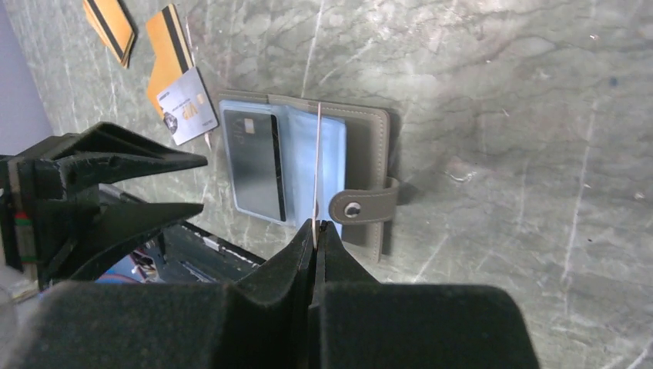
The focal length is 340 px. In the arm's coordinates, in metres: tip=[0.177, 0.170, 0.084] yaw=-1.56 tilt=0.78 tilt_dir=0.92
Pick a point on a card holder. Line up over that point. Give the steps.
Card holder: at (363, 204)
Going straight down, the gripper lands at: (372, 191)
Gap right in the picture: about -0.003 m
Gap up in the picture: about -0.008 m
Picture right, in the arm's axes = (cos(yaw), sin(yaw)) = (cos(-1.56), sin(-1.56)) = (0.011, -1.000)
Picture up, in the arm's axes = (-sin(yaw), cos(yaw)) = (1.000, 0.011)
Move = gap right * picture right + gap up * picture up = -0.003 * (0.011, -1.000) + (-0.008) * (1.000, 0.011) = (-0.008, 0.003) m
Target = tip + move = (0.177, 0.170) + (-0.008, 0.003) = (0.169, 0.173) m
Length of the move = sqrt((-0.008)^2 + 0.003^2) = 0.009 m
Lined up before moving (within 0.02 m)? 0.009 < 0.02, so yes
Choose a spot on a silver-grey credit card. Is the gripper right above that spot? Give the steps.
Silver-grey credit card: at (250, 127)
Going straight down, the gripper lands at: (372, 191)
Gap right in the picture: about -0.115 m
Gap up in the picture: about 0.014 m
Picture right, in the arm's axes = (cos(yaw), sin(yaw)) = (cos(-1.56), sin(-1.56)) = (0.011, -1.000)
Picture up, in the arm's axes = (-sin(yaw), cos(yaw)) = (1.000, 0.011)
Move = gap right * picture right + gap up * picture up = -0.115 * (0.011, -1.000) + 0.014 * (1.000, 0.011) = (0.013, 0.115) m
Target = tip + move = (0.177, 0.170) + (0.013, 0.115) = (0.190, 0.285) m
Length of the move = sqrt(0.013^2 + 0.115^2) = 0.116 m
Lined up (within 0.02 m)? 0.116 >= 0.02, so no
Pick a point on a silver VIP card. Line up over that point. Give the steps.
Silver VIP card: at (189, 115)
Going straight down, the gripper lands at: (372, 191)
Gap right in the picture: about -0.219 m
Gap up in the picture: about 0.006 m
Picture right, in the arm's axes = (cos(yaw), sin(yaw)) = (cos(-1.56), sin(-1.56)) = (0.011, -1.000)
Picture up, in the arm's axes = (-sin(yaw), cos(yaw)) = (1.000, 0.011)
Move = gap right * picture right + gap up * picture up = -0.219 * (0.011, -1.000) + 0.006 * (1.000, 0.011) = (0.004, 0.219) m
Target = tip + move = (0.177, 0.170) + (0.004, 0.219) = (0.181, 0.389) m
Length of the move = sqrt(0.004^2 + 0.219^2) = 0.219 m
Lined up before moving (within 0.02 m)? 0.219 >= 0.02, so no
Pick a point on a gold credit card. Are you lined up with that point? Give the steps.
Gold credit card: at (173, 63)
Going straight down, the gripper lands at: (372, 191)
Gap right in the picture: about -0.230 m
Gap up in the picture: about 0.053 m
Picture right, in the arm's axes = (cos(yaw), sin(yaw)) = (cos(-1.56), sin(-1.56)) = (0.011, -1.000)
Picture up, in the arm's axes = (-sin(yaw), cos(yaw)) = (1.000, 0.011)
Move = gap right * picture right + gap up * picture up = -0.230 * (0.011, -1.000) + 0.053 * (1.000, 0.011) = (0.050, 0.231) m
Target = tip + move = (0.177, 0.170) + (0.050, 0.231) = (0.227, 0.401) m
Length of the move = sqrt(0.050^2 + 0.231^2) = 0.236 m
Lined up (within 0.02 m)? 0.236 >= 0.02, so no
